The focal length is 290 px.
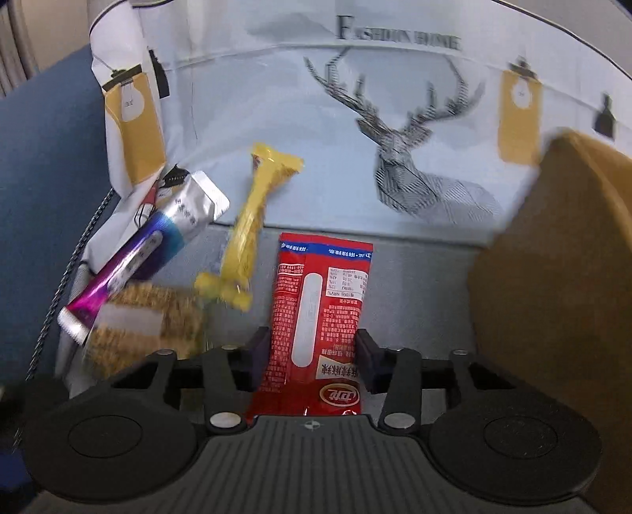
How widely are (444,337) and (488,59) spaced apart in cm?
28.8

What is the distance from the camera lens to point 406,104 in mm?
263

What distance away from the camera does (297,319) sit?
0.504 feet

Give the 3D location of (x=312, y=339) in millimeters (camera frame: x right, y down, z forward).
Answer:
(0, 37, 145)

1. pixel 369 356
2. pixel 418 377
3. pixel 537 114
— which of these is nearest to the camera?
pixel 418 377

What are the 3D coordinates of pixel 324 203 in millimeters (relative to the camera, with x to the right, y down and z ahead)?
(10, -49, 231)

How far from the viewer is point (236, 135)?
275 millimetres

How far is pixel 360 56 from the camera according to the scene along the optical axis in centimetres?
24.4

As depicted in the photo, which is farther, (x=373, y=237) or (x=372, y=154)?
(x=372, y=154)

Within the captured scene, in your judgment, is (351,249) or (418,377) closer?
(418,377)

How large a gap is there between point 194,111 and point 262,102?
0.253ft

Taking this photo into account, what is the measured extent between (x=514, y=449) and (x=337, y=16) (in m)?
0.337

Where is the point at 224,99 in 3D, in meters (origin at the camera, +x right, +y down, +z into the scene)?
(-0.090, -0.173, 0.266)

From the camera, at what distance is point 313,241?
19.5 centimetres

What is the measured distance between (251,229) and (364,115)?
7.21 inches

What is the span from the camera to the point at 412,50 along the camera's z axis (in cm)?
22.8

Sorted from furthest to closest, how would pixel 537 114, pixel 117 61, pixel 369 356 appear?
pixel 537 114
pixel 117 61
pixel 369 356

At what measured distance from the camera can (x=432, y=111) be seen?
0.260m

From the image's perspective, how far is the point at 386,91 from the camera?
10.21 inches

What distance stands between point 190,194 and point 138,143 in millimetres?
80

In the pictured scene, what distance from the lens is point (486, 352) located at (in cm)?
15.7

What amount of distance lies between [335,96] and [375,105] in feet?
0.136
